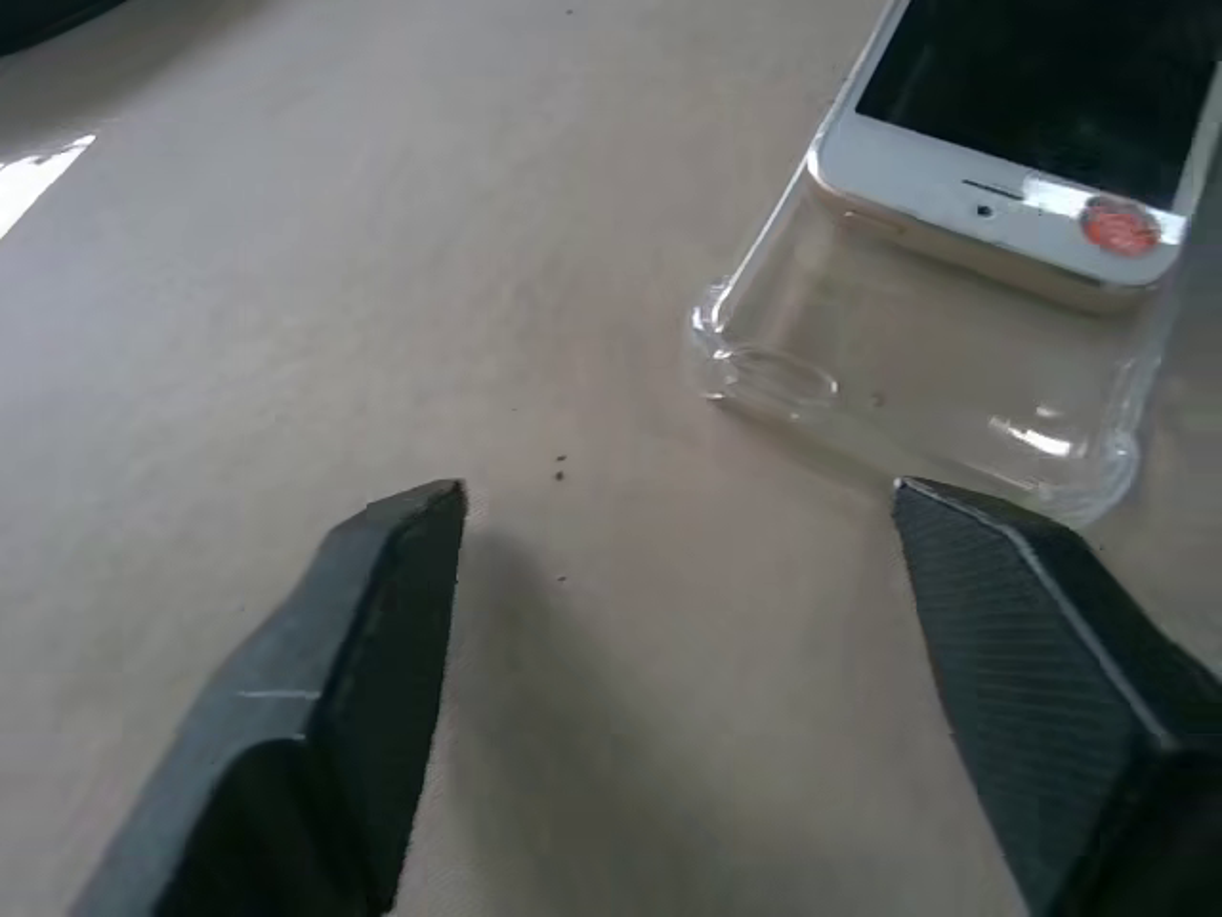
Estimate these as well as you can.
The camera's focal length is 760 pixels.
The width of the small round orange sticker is 1 centimetre.
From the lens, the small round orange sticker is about 11 centimetres away.
